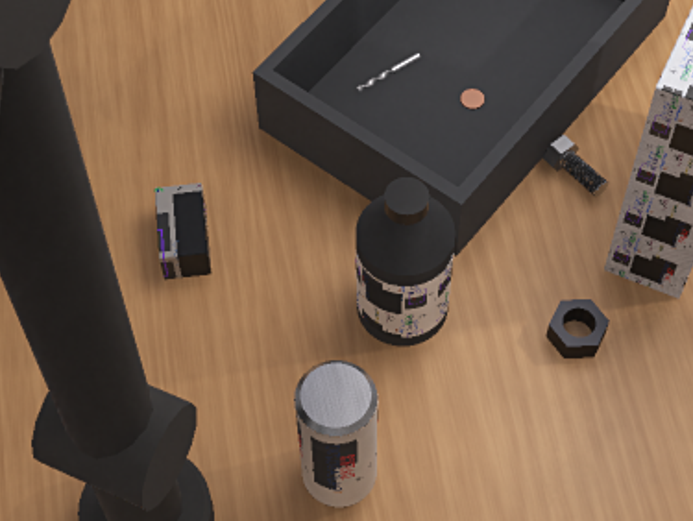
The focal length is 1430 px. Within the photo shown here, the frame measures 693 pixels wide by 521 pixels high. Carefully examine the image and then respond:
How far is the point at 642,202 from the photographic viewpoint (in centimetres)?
101.2

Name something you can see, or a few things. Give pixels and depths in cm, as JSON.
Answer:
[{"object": "bottle", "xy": [403, 265], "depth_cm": 97.9}, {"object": "can", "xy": [337, 433], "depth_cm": 89.9}, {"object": "box", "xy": [182, 231], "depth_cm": 109.0}]

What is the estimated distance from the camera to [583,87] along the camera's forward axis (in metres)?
1.142

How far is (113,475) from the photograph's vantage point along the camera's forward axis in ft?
2.746

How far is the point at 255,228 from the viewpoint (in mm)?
1129

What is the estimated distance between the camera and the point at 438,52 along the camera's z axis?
1.211 m

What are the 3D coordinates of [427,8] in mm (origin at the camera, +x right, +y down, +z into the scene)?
(70, -217, 1235)

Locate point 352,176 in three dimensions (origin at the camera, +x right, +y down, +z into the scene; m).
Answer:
(0.004, -0.066, 1.131)

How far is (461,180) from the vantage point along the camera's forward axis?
114.6 cm

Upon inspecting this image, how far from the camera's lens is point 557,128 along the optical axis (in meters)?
1.146

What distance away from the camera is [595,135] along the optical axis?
3.835ft

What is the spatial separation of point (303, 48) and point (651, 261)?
1.041 feet
